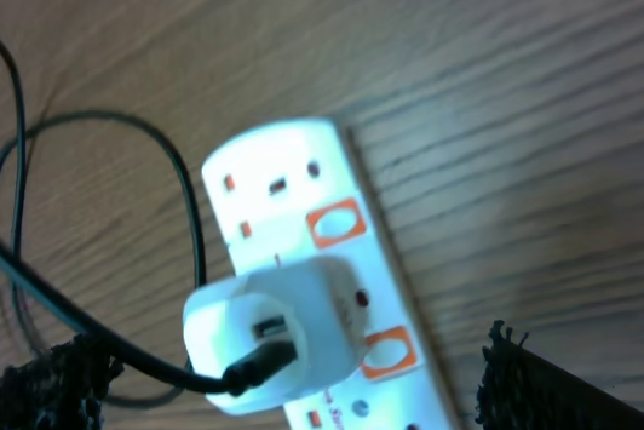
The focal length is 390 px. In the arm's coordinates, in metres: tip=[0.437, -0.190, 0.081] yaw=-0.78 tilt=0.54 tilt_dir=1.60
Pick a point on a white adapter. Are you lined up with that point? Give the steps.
White adapter: at (291, 303)
Where the gripper would land: (345, 313)
Offset right in the picture ≈ -0.016 m
Offset up in the picture ≈ 0.004 m
Picture right, in the arm's axes = (cos(yaw), sin(yaw)) = (cos(-0.78), sin(-0.78)) = (0.711, -0.703)
Picture up, in the arm's axes = (-sin(yaw), cos(yaw)) = (0.703, 0.711)
Move = offset right × picture right + offset up × picture up = -0.016 × (0.711, -0.703) + 0.004 × (0.703, 0.711) = (-0.009, 0.014) m
Target = tip + move = (0.437, -0.190) + (-0.009, 0.014) = (0.428, -0.176) m
Distance to move = √((-0.009)² + 0.014²) = 0.017 m
Lined up (within 0.02 m)? 0.017 < 0.02, so yes
